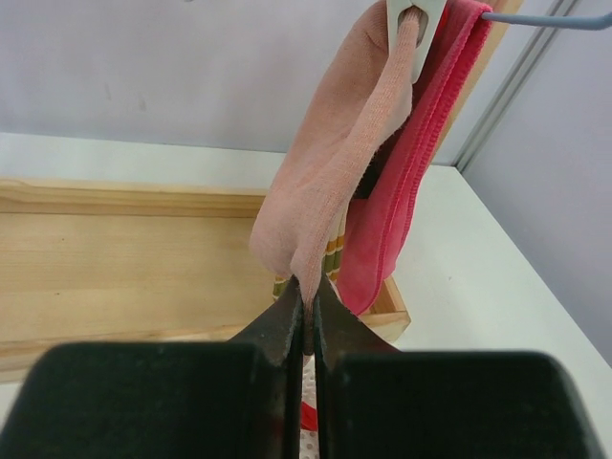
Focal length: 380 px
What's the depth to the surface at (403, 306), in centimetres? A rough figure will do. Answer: 47 cm
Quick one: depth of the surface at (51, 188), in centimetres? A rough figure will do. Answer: 46 cm
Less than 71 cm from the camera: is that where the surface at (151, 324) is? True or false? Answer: true
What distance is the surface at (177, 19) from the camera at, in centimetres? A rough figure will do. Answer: 54 cm
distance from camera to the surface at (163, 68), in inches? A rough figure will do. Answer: 23 in
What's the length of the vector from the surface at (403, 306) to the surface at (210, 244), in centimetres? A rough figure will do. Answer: 27 cm
